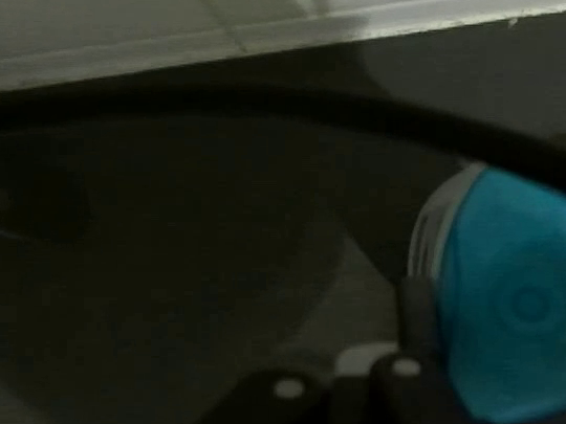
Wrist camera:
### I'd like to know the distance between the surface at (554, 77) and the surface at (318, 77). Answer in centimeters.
12.1

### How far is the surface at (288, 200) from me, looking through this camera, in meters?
0.400

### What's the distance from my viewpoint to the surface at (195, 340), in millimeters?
403

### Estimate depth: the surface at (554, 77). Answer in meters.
0.377

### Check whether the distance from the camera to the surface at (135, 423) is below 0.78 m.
yes

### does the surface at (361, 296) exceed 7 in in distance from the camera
yes

